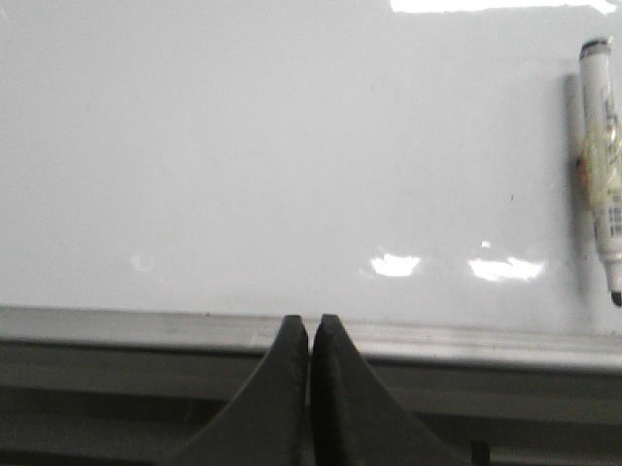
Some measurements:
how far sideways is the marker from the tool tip 0.153 metres to the right
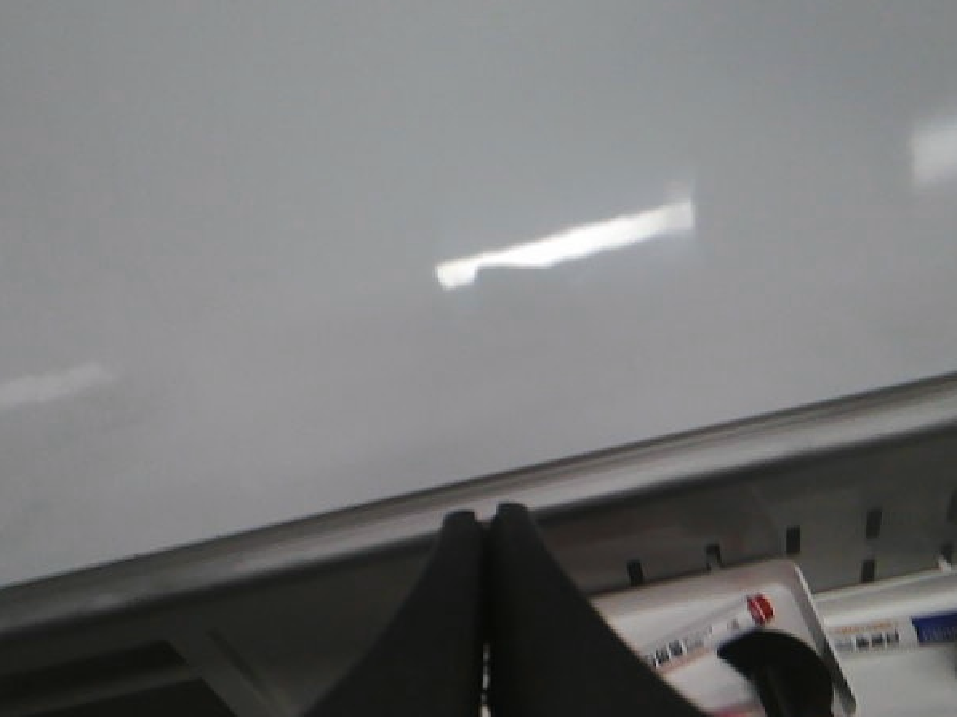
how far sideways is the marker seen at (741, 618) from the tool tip 0.134 metres to the right
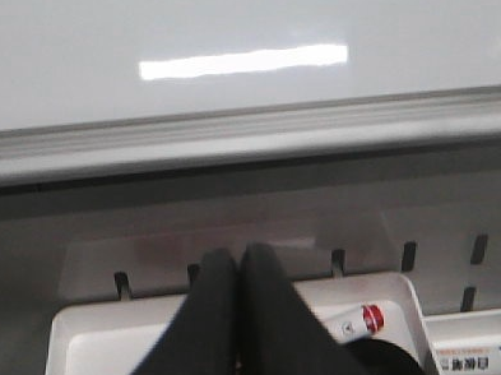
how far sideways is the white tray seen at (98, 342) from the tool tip 0.079 metres to the left
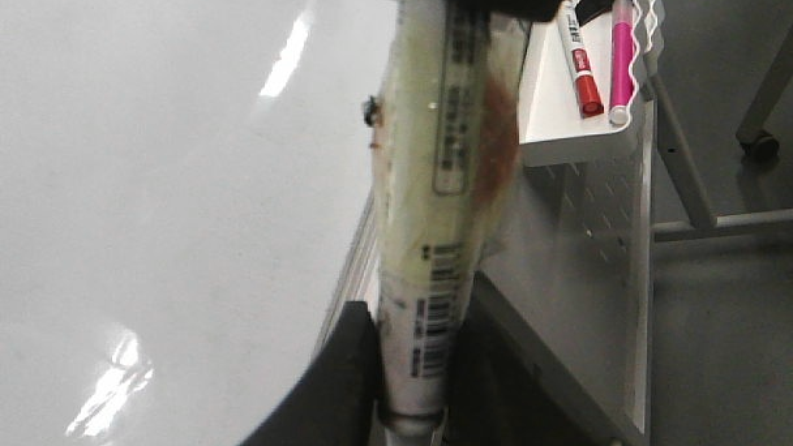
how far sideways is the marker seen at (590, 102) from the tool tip 0.128 metres to the right
